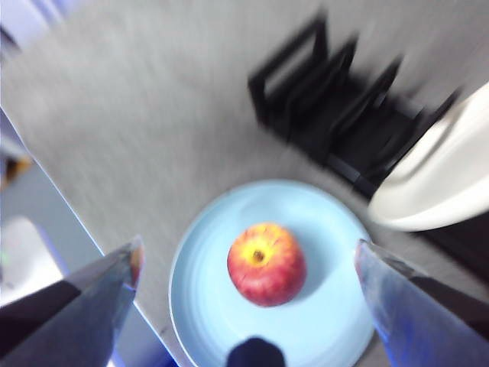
**Question:** Teleop here, how wide is the apple so I can set the jaws?
**Answer:** Approximately 6.5 centimetres

**Question:** How far do you reckon the apple near (266, 264) is from the plate near (329, 321)?
**Answer:** Approximately 9.3 centimetres

